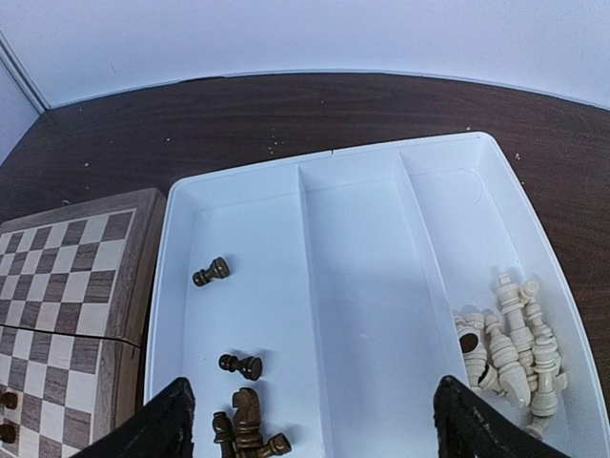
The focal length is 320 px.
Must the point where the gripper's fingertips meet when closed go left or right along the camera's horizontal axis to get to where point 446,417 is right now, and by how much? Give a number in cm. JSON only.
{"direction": "right", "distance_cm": 4.1}

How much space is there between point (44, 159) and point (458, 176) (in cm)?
60.3

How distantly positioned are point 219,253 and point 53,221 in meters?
0.21

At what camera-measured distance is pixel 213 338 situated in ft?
0.70

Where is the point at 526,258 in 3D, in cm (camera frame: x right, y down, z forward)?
(15.7, 2.3, 19.8)

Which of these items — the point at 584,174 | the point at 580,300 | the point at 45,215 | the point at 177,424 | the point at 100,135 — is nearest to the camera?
the point at 177,424

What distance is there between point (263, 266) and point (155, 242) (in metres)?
0.10

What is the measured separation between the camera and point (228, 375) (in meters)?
0.20

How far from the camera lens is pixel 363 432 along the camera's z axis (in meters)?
0.17

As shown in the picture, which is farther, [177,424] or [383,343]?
[383,343]

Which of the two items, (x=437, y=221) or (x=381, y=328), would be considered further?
(x=437, y=221)

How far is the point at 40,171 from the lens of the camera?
0.40 m

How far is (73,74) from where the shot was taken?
0.49m

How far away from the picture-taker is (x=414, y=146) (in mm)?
242

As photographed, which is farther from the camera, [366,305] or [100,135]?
[100,135]

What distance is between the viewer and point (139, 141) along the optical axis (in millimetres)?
371

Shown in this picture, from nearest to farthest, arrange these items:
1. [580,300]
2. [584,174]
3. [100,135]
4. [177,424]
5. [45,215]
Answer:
[177,424] < [580,300] < [584,174] < [45,215] < [100,135]

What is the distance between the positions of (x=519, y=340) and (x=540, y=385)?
0.03 m

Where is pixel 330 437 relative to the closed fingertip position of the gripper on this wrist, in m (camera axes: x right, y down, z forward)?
(0.011, 0.072, 0.074)

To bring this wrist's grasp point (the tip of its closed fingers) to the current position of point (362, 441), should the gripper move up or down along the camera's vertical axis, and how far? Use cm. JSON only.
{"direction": "down", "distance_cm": 7.4}

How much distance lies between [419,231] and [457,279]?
44mm

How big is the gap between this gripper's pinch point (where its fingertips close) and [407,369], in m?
0.11

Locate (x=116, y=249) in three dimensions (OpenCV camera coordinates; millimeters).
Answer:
(-165, 20, 244)

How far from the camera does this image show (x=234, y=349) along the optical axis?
0.21 metres

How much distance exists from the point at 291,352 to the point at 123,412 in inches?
5.17

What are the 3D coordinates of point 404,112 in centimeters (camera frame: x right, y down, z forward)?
(10.2, -12.2, 32.3)

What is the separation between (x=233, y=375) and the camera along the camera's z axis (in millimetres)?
196
